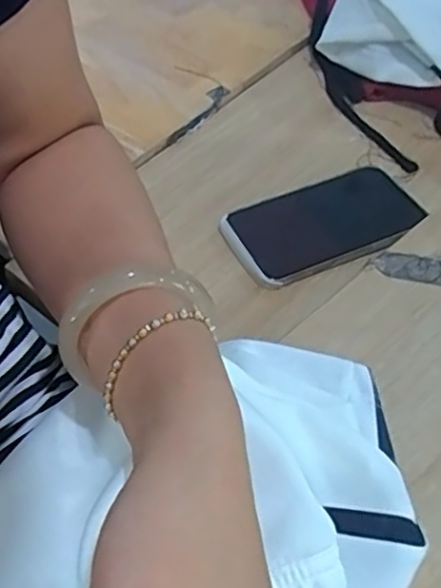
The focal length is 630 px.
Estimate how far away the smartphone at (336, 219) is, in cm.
51.1
